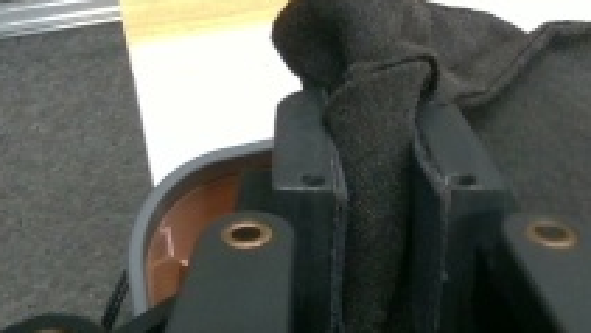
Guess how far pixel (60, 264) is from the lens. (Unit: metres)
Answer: Roughly 0.923 m.
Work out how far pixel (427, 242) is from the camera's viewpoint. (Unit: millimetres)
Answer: Approximately 84 mm.
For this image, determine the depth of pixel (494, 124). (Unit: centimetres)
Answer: Depth: 13.2 cm.
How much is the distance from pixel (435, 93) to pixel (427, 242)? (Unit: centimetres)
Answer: Roughly 3.4 cm in a straight line.
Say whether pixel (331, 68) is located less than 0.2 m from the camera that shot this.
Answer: yes
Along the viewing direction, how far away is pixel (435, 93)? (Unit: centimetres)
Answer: I'd estimate 10.8 cm.
